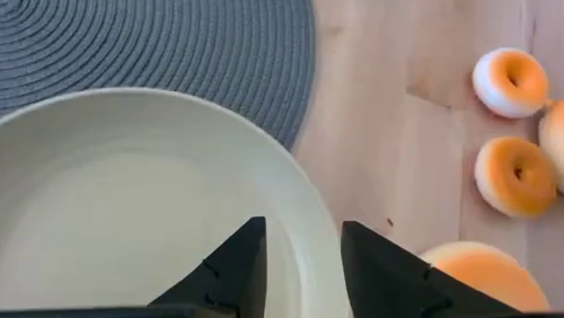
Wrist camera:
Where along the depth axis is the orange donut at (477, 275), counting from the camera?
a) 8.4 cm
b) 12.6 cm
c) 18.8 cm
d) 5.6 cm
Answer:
c
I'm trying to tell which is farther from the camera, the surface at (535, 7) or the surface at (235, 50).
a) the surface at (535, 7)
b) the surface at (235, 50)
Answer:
a
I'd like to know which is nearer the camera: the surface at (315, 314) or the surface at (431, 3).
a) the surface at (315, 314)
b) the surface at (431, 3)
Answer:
a
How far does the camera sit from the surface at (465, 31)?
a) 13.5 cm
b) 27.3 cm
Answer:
b
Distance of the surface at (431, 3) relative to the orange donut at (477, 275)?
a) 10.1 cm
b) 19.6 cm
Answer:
b
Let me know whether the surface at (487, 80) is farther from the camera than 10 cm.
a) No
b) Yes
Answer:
b
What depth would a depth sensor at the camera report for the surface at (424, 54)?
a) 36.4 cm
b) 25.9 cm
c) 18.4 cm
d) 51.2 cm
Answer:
b
